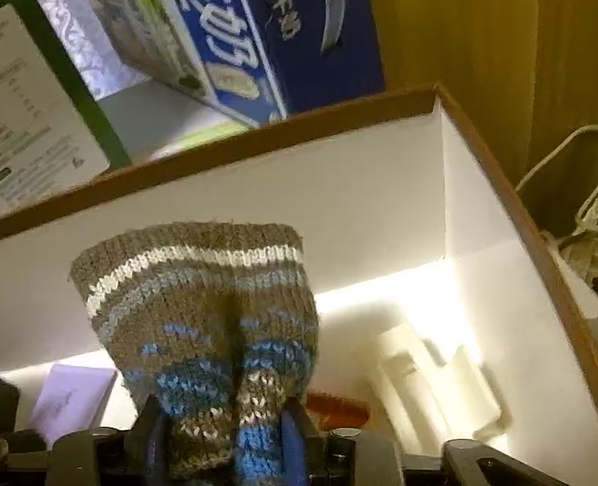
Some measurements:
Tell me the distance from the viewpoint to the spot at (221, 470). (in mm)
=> Somewhere near 119 mm.
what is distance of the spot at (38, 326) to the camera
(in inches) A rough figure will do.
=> Maybe 10 in.
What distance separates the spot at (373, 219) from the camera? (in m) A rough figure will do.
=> Roughly 0.25 m from the viewpoint.
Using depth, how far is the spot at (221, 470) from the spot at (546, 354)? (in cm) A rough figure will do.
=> Around 11 cm.
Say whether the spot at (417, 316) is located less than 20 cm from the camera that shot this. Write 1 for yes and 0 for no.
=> 0
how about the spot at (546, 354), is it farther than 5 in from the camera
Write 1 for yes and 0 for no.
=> 1
